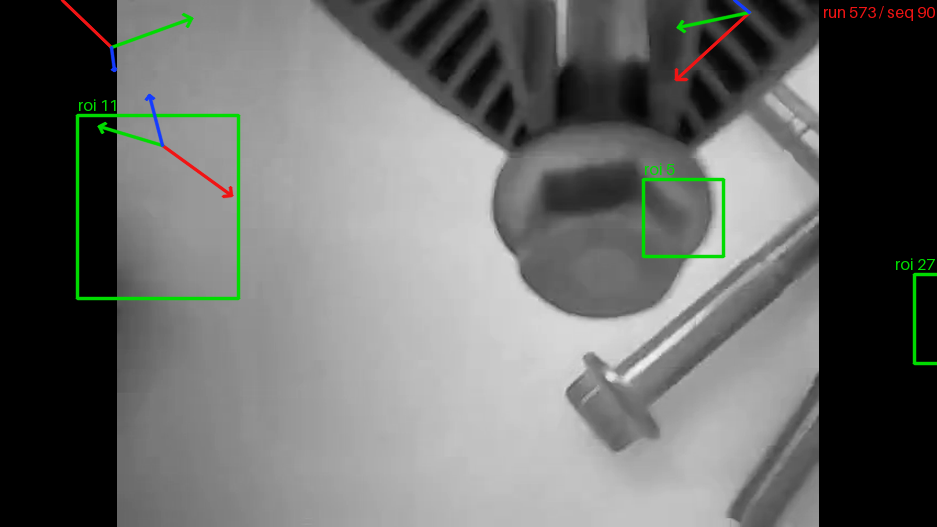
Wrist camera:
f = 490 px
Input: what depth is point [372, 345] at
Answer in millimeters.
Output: Roughly 246 mm.
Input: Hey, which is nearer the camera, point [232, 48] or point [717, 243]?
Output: Point [232, 48].
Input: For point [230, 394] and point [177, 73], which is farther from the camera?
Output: Point [230, 394].
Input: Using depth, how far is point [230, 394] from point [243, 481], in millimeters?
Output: Roughly 49 mm.
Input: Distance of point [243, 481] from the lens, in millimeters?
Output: Roughly 258 mm.
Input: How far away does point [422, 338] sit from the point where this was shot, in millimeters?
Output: Roughly 247 mm.
